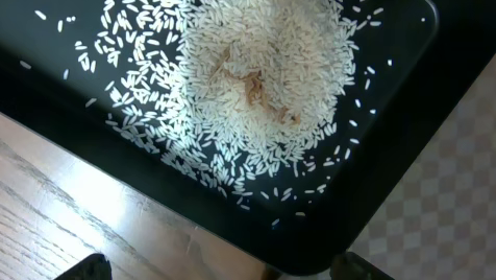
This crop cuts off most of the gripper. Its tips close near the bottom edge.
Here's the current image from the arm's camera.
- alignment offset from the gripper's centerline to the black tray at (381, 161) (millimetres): right by 97 and down by 21
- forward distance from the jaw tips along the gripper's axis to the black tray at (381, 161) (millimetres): 107
